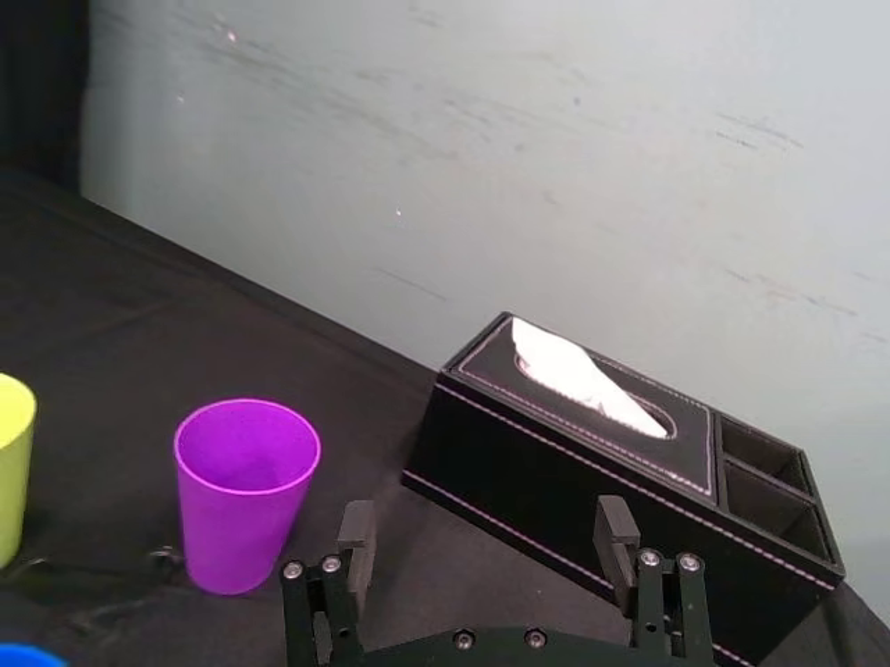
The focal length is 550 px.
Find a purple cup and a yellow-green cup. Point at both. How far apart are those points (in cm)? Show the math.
Purple cup: pixel (246, 493), depth ≈ 22.6 cm
Yellow-green cup: pixel (10, 464), depth ≈ 21.9 cm
Difference in the image plane ≈ 9.5 cm
Depth difference = 22.6 - 21.9 = 0.7 cm
Total distance = √(difference in the image plane² + depth difference²) = √(9.5² + 0.7²) = 9.5 cm
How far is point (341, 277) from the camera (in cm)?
82.4
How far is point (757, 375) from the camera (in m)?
0.64
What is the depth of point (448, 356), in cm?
79.5
